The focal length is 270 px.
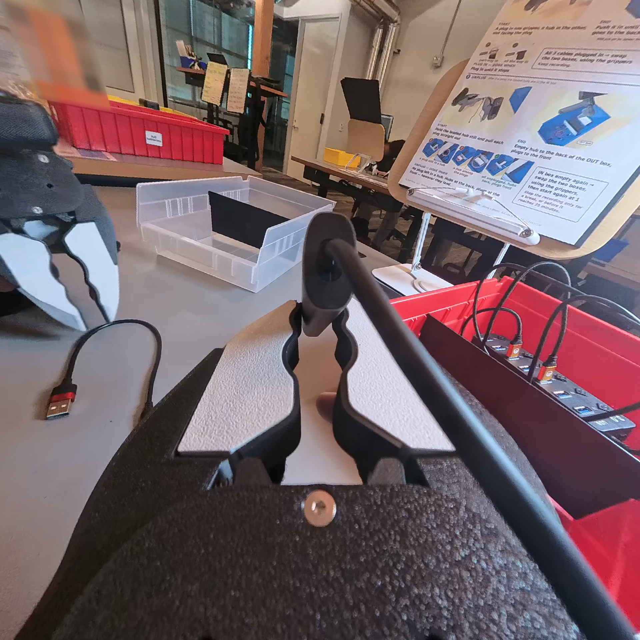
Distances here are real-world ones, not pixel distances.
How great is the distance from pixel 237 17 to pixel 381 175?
5219mm

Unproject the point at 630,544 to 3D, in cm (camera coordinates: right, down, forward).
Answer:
(18.1, 13.1, 15.7)

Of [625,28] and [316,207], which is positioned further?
[316,207]

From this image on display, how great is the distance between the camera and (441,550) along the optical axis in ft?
0.145

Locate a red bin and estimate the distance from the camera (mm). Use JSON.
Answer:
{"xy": [606, 360], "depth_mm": 312}

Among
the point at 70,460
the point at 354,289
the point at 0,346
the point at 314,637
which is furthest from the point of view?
the point at 0,346

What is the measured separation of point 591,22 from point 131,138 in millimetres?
937

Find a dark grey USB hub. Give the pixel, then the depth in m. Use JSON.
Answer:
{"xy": [327, 273], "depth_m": 0.082}

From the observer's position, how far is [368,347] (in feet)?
0.310

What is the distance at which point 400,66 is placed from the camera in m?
4.154

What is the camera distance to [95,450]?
0.623 ft

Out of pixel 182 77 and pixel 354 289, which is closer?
pixel 354 289

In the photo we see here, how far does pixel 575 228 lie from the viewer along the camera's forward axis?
34.3cm

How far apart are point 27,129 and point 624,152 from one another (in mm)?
570

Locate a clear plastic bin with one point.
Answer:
(194, 242)

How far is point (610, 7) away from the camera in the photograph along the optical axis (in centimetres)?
34.5

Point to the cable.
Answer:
[159,347]

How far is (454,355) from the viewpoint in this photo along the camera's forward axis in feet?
0.906

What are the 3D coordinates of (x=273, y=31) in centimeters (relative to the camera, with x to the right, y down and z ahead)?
(-83.1, -518.4, 483.1)

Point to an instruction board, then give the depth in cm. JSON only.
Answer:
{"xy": [540, 138], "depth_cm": 37.3}

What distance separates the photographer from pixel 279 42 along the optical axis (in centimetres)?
487.0

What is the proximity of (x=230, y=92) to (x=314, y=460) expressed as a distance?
3189mm
